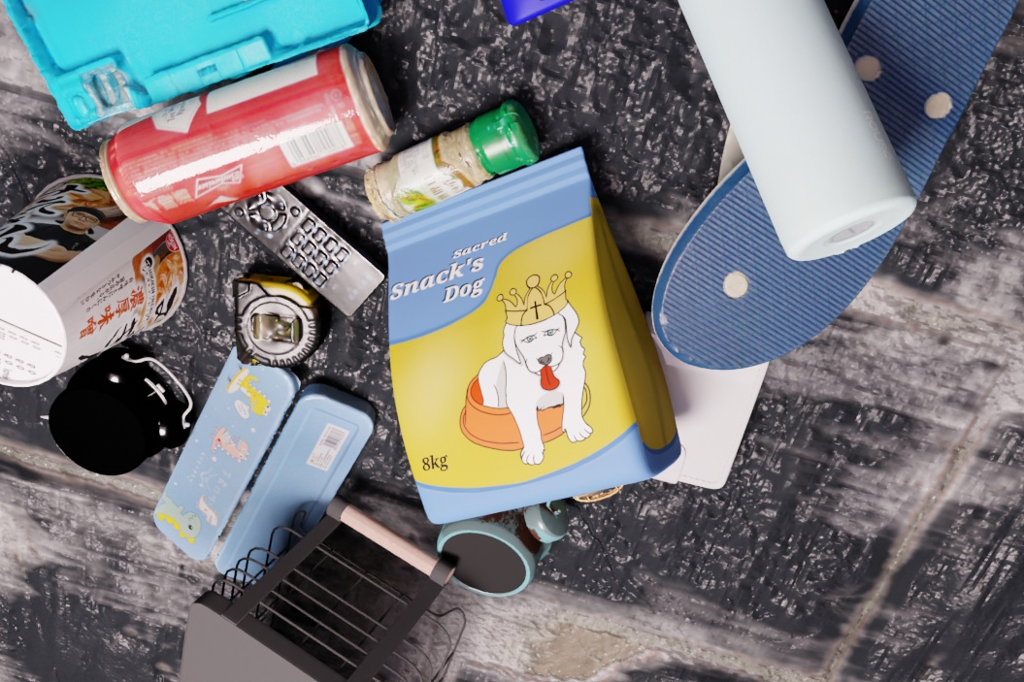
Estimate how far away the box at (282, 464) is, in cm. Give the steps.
Endpoints: (320, 384), (223, 574)
Physical span: about 16.8 cm
Span in the image = sqrt((320 - 223)^2 + (574 - 384)^2) = 213 px
Focal length: about 890 px
Depth = focal length * physical span / span in the image = 890 * 16.8 / 213 = 70.2 cm
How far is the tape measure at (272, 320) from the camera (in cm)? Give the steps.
Endpoints: (278, 276), (278, 367)
Physical span: about 6.4 cm
Span in the image = 367 - 276 = 91 px
Depth = focal length * physical span / span in the image = 890 * 6.4 / 91 = 62.6 cm
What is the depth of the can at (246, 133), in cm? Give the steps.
Endpoints: (106, 187), (384, 89)
Physical span: about 18.1 cm
Span in the image = sqrt((384 - 106)^2 + (187 - 89)^2) = 295 px
Depth = focal length * physical span / span in the image = 890 * 18.1 / 295 = 54.6 cm
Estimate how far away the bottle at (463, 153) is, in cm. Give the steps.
Endpoints: (371, 204), (535, 126)
Physical span: about 11.5 cm
Span in the image = sqrt((535 - 371)^2 + (204 - 126)^2) = 182 px
Depth = focal length * physical span / span in the image = 890 * 11.5 / 182 = 56.2 cm
